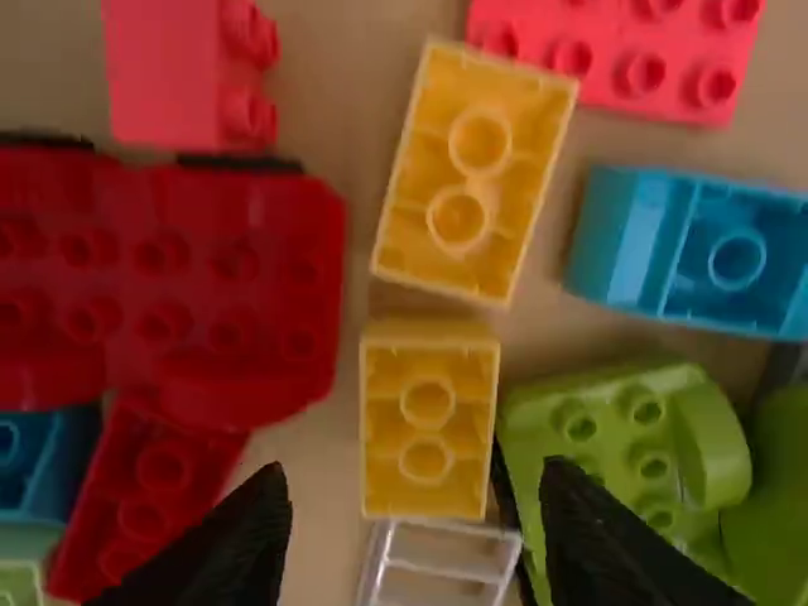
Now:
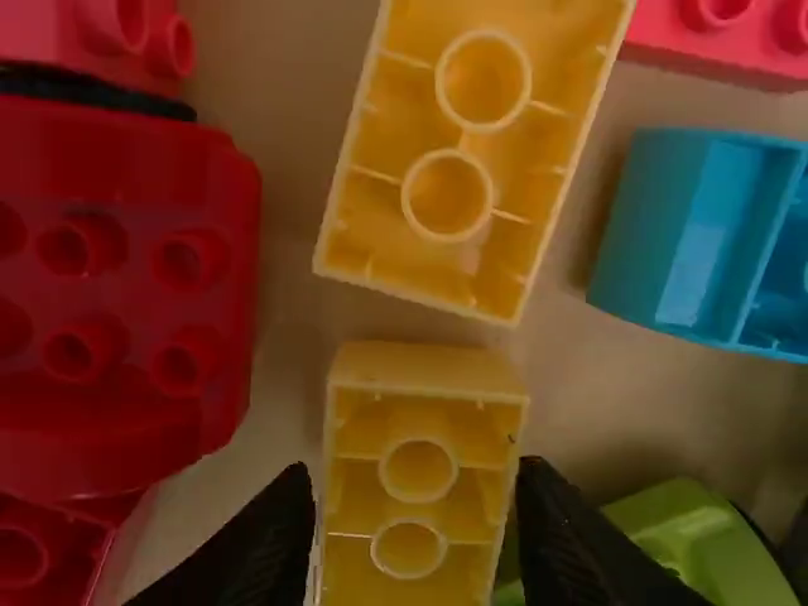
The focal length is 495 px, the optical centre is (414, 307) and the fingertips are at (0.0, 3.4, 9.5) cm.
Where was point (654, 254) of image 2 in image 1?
[605, 254]
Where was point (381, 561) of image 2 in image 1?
[406, 471]
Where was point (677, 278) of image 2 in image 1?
[620, 271]
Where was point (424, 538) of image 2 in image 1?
[435, 455]
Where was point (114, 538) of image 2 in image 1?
[237, 459]
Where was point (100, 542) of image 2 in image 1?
[226, 464]
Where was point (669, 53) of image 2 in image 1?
[612, 110]
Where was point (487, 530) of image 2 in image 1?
[481, 448]
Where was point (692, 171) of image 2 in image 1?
[628, 197]
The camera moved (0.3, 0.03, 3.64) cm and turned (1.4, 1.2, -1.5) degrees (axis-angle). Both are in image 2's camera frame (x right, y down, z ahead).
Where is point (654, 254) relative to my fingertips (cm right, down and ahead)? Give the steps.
In image 1: (605, 254)
Lens distortion: small
With the camera's turn undone = (605, 254) rotated by (-1.4, -1.2, 1.5) degrees = (594, 271)
Parallax in x = 594 - 654 = -60 px
Pixels from centre = 594 - 414 = 180 px
Depth = (focal length × move right - pixels from centre × move ahead) / parallax = (495 × 0.3 - 180 × 3.64) / (-60) = (148.5 - 655.2) / (-60) = -506.7 / (-60) = 8.4 cm
Right of the camera = (x - centre x) × depth / focal length = (654 - 414) × 8.4 / 495 = 4.1 cm
Down from the camera = (y - centre y) × depth / focal length = (254 - 307) × 8.4 / 495 = -0.9 cm
Offset = (right, down, depth) - fingertips = (4.1, -0.9, 8.4) - (0.0, 3.4, 9.5) = (4.1, -4.3, -1.1) cm
Between the fingers? no
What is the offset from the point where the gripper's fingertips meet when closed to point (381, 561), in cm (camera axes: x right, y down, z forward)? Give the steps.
In image 1: (406, 471)
Lens distortion: small
With the camera's turn undone = (406, 471) rotated by (-1.4, -1.2, 1.5) degrees = (391, 484)
Parallax in y = 484 - 561 = -77 px
Pixels from centre = 484 - 307 = 177 px
Depth = (focal length × move down - pixels from centre × move ahead) / parallax = (495 × 0.03 - 177 × 3.64) / (-77) = (14.85 - 644.28) / (-77) = -629.43 / (-77) = 8.2 cm
Right of the camera = (x - centre x) × depth / focal length = (381 - 414) × 8.2 / 495 = -0.5 cm
Down from the camera = (y - centre y) × depth / focal length = (561 - 307) × 8.2 / 495 = 4.2 cm
Offset = (right, down, depth) - fingertips = (-0.5, 4.2, 8.2) - (0.0, 3.4, 9.5) = (-0.5, 0.8, -1.3) cm
Between the fingers? yes
